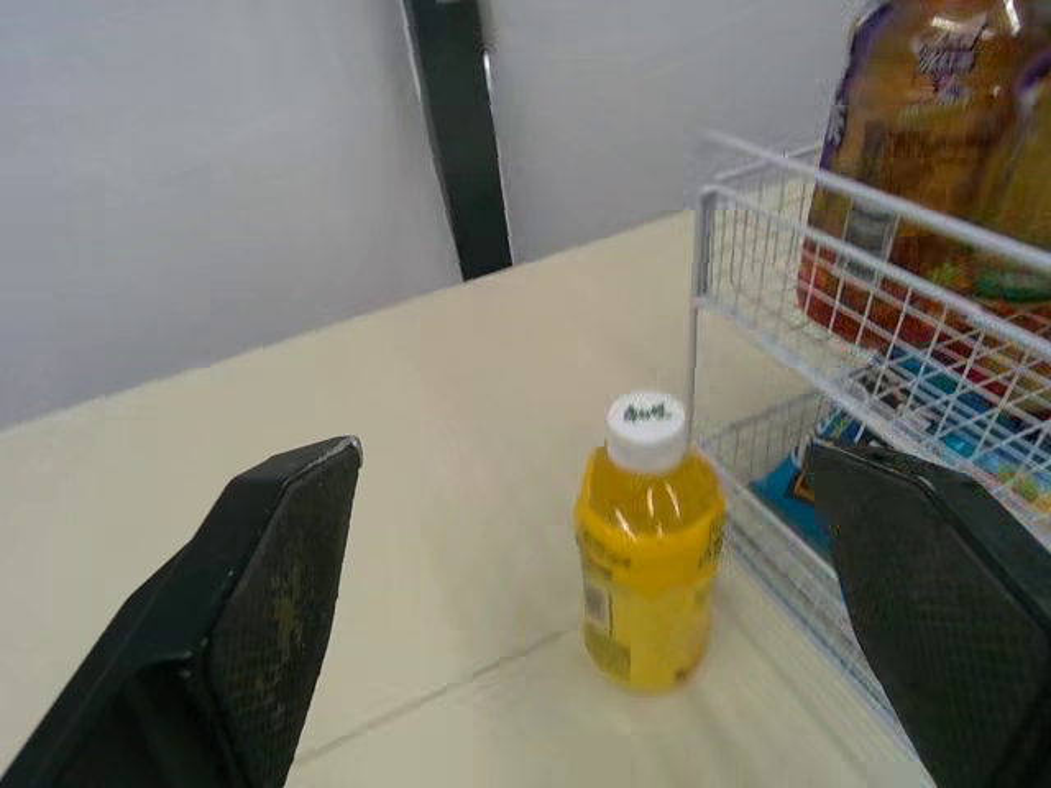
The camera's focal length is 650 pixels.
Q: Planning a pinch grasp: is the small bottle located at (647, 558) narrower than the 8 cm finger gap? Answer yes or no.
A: Yes
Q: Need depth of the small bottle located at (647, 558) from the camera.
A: 242 mm
